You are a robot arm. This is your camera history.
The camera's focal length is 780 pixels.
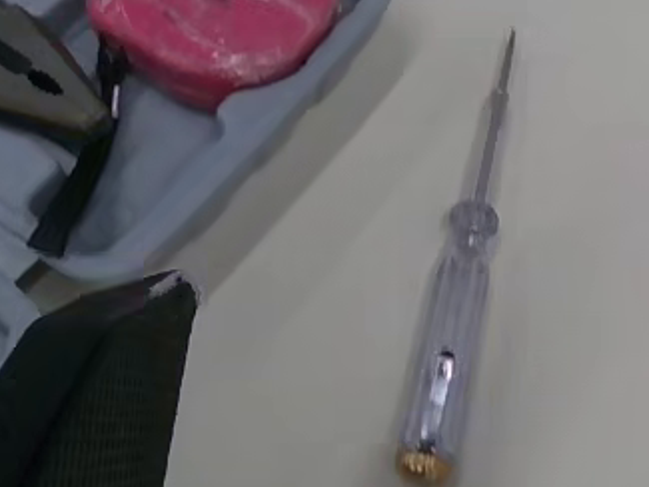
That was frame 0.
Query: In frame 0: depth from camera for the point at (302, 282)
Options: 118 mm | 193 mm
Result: 193 mm
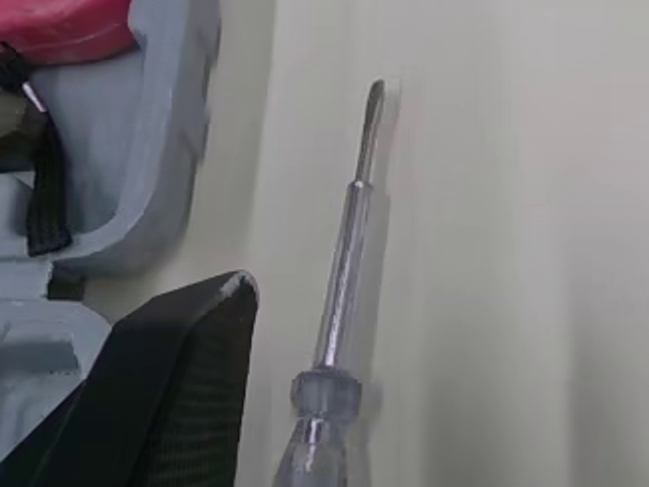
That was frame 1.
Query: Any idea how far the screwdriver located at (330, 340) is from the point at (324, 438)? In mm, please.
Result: 18 mm
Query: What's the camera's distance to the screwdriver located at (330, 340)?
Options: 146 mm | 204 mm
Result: 146 mm
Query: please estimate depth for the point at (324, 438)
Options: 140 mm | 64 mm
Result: 140 mm
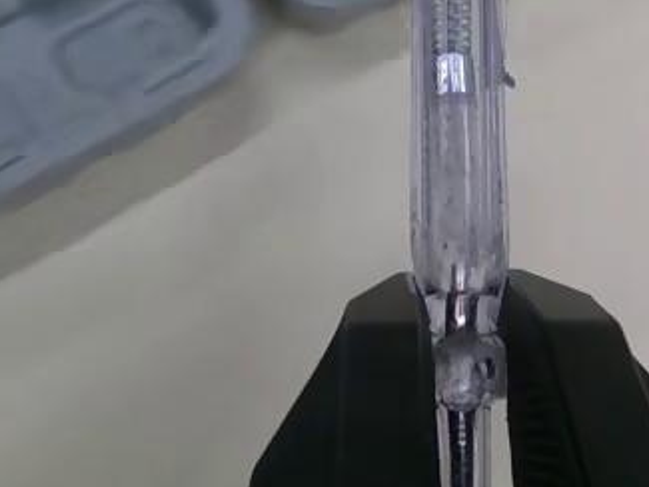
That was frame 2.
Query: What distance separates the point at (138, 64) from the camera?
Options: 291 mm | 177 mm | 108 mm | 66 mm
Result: 177 mm
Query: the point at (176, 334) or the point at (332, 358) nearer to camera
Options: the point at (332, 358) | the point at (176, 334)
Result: the point at (332, 358)
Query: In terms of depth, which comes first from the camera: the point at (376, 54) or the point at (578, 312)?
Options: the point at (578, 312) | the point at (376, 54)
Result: the point at (578, 312)
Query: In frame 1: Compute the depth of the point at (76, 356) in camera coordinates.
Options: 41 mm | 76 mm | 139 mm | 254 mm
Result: 139 mm
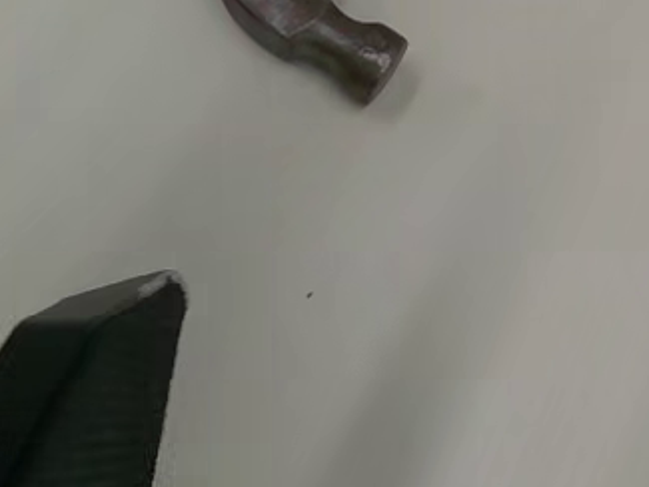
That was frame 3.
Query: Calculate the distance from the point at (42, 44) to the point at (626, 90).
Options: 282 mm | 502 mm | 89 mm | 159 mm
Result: 159 mm
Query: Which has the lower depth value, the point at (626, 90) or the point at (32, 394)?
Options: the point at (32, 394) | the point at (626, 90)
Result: the point at (32, 394)
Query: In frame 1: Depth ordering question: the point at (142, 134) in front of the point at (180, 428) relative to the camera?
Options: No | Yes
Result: No
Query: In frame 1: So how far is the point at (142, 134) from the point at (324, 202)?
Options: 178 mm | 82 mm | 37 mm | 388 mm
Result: 37 mm
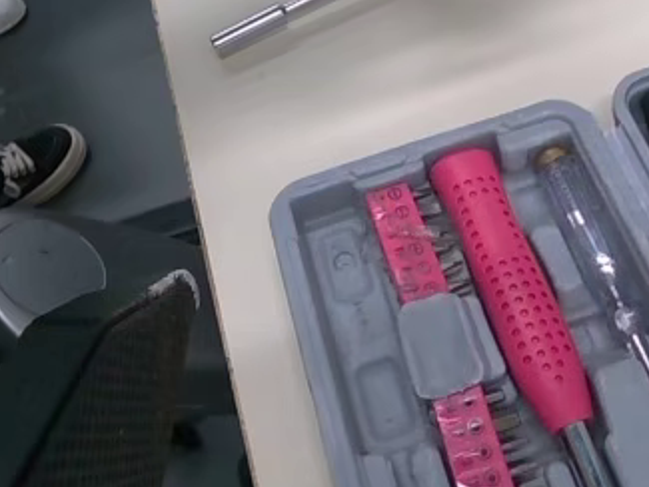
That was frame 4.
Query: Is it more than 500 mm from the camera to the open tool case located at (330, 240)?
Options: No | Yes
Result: No
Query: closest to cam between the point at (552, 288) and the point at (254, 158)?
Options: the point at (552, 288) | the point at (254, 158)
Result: the point at (552, 288)
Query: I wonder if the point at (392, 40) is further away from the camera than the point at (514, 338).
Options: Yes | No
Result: Yes
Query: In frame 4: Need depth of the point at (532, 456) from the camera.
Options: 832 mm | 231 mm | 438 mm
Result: 231 mm
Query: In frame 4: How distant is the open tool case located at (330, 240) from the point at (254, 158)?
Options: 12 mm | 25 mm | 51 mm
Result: 51 mm
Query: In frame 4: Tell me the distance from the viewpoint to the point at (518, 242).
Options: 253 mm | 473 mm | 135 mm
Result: 253 mm
